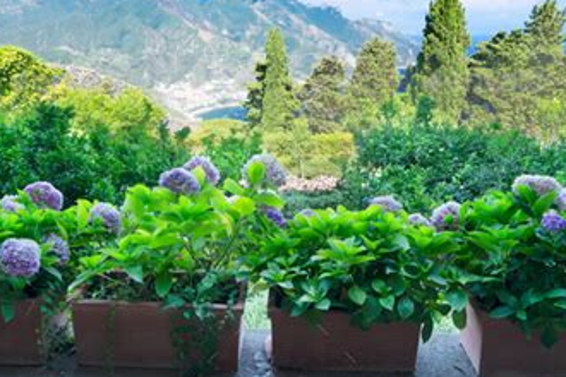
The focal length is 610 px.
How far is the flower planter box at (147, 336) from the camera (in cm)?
119.6
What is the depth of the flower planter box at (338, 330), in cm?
119.9
